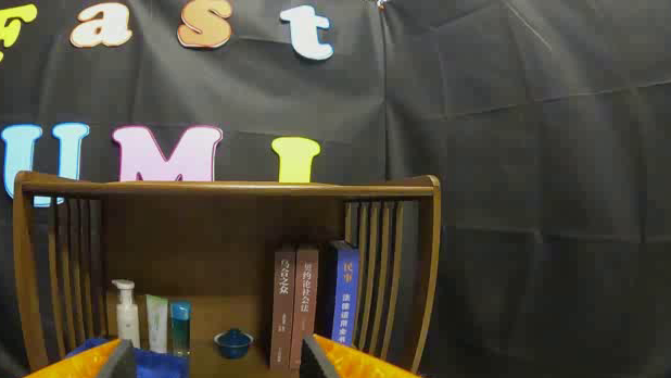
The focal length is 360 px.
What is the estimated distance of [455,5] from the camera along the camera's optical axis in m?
1.086

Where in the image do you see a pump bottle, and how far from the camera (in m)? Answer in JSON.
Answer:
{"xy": [127, 313], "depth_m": 0.536}

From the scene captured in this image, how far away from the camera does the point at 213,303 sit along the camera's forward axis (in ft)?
2.275

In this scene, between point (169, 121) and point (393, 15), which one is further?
point (393, 15)

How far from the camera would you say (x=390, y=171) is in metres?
1.239

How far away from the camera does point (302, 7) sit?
4.043ft

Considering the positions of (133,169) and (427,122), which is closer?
(133,169)

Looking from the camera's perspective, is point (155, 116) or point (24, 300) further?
point (155, 116)

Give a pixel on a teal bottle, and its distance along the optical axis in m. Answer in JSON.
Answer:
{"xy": [180, 327], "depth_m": 0.572}

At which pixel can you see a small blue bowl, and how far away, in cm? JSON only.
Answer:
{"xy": [233, 342], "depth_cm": 60.8}

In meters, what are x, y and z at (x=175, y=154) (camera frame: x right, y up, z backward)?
(-0.457, 0.117, -0.947)

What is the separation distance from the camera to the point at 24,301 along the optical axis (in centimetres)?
28.8

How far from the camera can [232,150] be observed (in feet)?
3.372

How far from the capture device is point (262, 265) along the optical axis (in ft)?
2.414

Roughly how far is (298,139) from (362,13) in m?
0.751

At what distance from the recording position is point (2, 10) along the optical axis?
2.434 feet

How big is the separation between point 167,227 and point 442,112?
92.6 centimetres

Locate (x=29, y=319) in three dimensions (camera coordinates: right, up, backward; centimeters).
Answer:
(-36.3, -19.5, -29.1)

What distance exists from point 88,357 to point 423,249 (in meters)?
0.444

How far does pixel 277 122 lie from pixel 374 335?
791 millimetres
